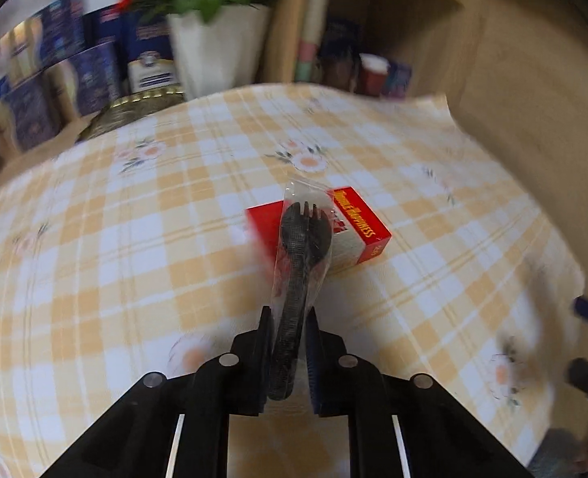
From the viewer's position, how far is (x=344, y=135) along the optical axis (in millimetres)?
309

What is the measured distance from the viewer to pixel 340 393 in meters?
0.07

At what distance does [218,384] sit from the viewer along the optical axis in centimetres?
6.2

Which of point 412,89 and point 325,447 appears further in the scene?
point 412,89

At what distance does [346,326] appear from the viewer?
14.5cm

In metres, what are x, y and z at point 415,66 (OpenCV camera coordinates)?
(0.336, -0.478, 0.507)

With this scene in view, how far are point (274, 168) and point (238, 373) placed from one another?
0.20m

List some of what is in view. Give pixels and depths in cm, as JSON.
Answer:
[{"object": "wrapped black spork", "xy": [303, 259], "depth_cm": 12.3}, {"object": "red box", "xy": [359, 231], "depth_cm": 16.5}]

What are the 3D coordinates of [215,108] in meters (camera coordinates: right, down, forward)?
(-0.113, -0.192, 0.317)

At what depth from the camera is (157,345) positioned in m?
0.12

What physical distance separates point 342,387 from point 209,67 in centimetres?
42.7

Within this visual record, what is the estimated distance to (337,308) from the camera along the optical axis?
152 millimetres

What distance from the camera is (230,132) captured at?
274mm

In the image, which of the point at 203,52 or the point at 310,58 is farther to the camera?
the point at 310,58

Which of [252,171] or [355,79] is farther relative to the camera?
[355,79]

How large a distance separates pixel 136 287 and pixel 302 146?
0.22 m

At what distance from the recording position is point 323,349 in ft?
0.28
